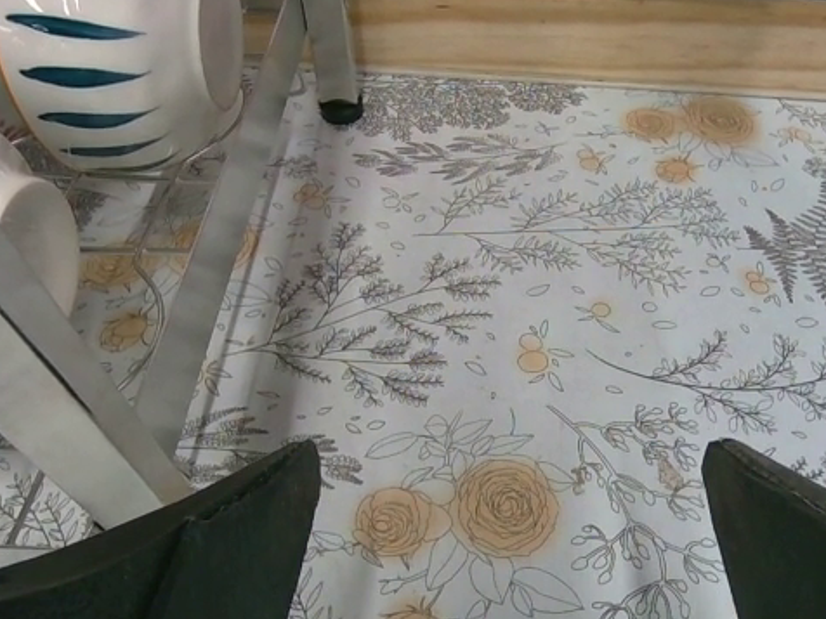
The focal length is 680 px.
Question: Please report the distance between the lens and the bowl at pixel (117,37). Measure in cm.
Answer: That's 21.3 cm.

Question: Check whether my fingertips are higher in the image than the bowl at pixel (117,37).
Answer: No.

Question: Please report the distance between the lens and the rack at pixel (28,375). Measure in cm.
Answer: That's 10.8 cm.

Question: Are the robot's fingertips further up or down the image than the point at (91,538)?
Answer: In the image, the robot's fingertips appear further up.

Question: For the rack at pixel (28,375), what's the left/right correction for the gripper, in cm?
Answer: Best guess: 7.8 cm left.

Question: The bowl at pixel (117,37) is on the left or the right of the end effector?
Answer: I'd say left.

